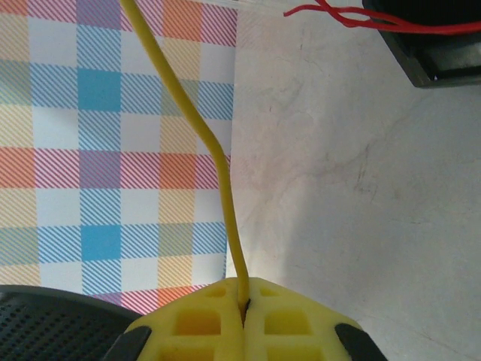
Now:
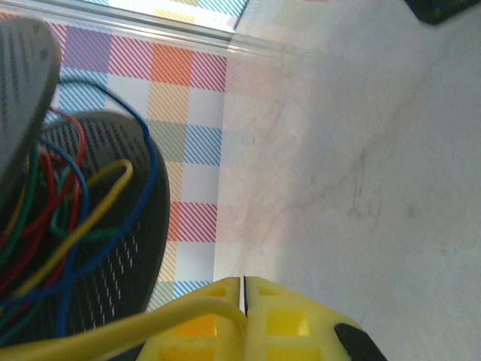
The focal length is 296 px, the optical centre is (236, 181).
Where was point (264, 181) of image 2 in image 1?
[281, 147]
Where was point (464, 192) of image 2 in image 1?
[429, 189]
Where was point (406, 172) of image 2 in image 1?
[396, 168]
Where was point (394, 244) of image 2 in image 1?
[383, 213]
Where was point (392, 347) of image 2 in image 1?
[376, 274]
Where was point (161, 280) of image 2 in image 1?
[181, 222]
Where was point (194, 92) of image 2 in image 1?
[205, 48]
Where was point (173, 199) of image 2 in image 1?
[189, 152]
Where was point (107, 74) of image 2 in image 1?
[120, 31]
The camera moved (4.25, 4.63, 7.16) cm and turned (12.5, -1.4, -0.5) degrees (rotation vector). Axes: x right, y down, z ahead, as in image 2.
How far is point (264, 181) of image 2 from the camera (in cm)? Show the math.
Match in image 1: (281, 147)
Lens distortion: small
Corrected for the turn = (281, 147) rotated by (-12.5, 1.4, 0.5) degrees = (288, 212)
Parallax in y = 212 - 181 = 31 px
Pixels from centre = 212 - 181 = 31 px
Depth = (focal length * move down - pixels from centre * move ahead) / parallax = (296 * 4.63 - 31 * 7.16) / 31 = (1370.48 - 221.96) / 31 = 1148.52 / 31 = 37.0 cm
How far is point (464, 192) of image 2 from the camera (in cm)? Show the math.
Match in image 1: (429, 189)
Lens distortion: small
Corrected for the turn = (429, 189) rotated by (-12.5, 1.4, 0.5) degrees = (445, 258)
Parallax in y = 258 - 192 = 66 px
Pixels from centre = 258 - 181 = 77 px
Depth = (focal length * move down - pixels from centre * move ahead) / parallax = (296 * 4.63 - 77 * 7.16) / 66 = (1370.48 - 551.32) / 66 = 819.16 / 66 = 12.4 cm
